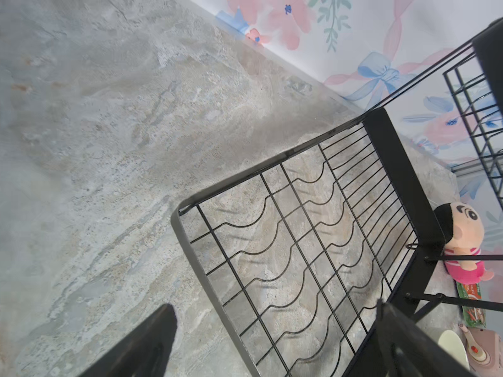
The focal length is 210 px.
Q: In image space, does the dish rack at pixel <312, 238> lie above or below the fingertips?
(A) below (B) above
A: (B)
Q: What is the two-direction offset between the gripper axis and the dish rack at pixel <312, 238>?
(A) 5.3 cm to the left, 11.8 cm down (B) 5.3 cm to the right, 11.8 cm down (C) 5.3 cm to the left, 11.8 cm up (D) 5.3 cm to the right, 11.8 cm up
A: (B)
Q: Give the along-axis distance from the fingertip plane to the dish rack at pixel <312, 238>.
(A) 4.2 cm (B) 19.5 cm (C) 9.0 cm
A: (B)
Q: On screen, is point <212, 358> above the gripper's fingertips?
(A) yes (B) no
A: (B)
